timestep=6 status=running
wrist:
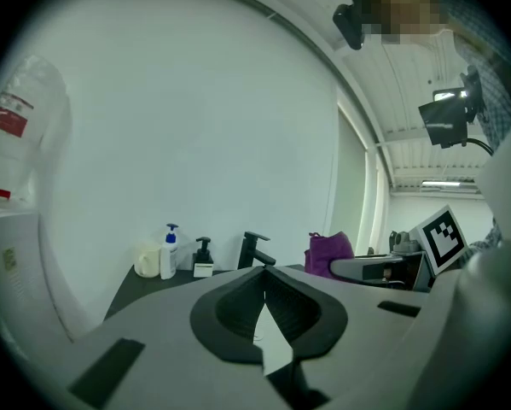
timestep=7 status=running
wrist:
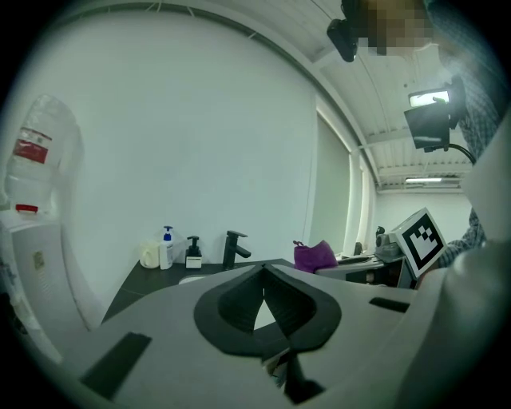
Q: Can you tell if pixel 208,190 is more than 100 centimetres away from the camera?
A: Nope.
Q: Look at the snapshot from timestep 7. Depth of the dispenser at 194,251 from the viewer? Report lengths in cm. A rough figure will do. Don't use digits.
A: Forty-nine centimetres.
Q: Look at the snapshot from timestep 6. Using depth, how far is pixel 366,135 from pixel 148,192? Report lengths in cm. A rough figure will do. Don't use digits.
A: Two hundred seventy-one centimetres.
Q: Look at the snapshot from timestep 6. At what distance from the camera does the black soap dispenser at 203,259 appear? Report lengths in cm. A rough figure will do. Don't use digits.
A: Forty-four centimetres.
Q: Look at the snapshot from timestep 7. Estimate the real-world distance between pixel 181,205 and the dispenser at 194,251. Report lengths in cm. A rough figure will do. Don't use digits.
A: Twenty-two centimetres.
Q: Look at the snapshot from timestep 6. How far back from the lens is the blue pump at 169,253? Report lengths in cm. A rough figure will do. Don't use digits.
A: Thirty-six centimetres.
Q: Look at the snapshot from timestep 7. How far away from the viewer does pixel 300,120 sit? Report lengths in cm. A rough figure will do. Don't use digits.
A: Eighty-nine centimetres.
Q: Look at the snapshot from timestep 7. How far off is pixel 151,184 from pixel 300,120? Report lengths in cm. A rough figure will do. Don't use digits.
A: One hundred fifteen centimetres.
